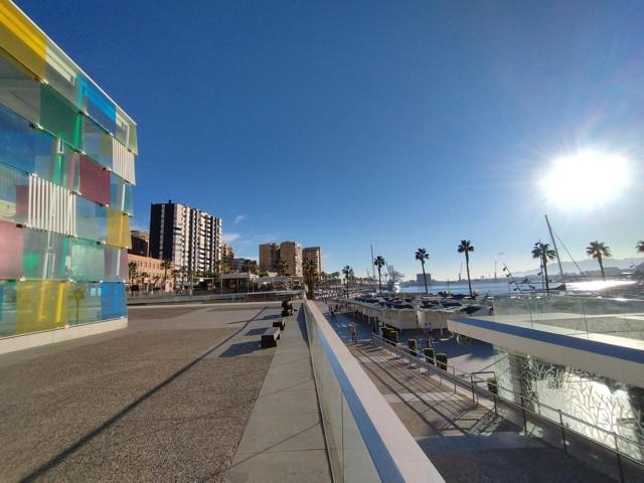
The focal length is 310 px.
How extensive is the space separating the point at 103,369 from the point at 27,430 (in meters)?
4.19

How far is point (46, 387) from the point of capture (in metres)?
7.62

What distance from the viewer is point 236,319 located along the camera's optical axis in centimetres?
2220

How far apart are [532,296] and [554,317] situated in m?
1.08

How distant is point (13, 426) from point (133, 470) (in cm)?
330

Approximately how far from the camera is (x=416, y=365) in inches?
754

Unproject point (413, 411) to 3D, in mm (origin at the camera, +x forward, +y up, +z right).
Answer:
(12219, -6791, 3647)

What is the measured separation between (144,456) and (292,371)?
446 cm

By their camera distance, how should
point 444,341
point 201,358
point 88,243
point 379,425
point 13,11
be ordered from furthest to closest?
point 444,341, point 88,243, point 13,11, point 201,358, point 379,425

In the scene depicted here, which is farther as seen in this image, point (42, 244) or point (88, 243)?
point (88, 243)

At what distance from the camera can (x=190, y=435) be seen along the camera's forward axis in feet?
16.8

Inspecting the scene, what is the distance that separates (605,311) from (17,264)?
21598 mm

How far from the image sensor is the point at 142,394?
23.0 ft

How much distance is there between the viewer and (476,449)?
957 centimetres

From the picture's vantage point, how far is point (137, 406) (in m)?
6.37

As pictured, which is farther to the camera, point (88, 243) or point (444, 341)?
point (444, 341)

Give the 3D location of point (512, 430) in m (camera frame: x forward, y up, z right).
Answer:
(11.19, -6.92, 6.99)

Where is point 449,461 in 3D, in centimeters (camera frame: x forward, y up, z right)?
(891, -642, 372)

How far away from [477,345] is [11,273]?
103 ft

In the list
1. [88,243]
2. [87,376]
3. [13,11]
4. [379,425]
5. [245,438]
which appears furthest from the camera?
[88,243]

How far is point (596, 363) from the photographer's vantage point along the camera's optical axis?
8.84 m

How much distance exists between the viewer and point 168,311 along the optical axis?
1209 inches

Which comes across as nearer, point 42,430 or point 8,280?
point 42,430
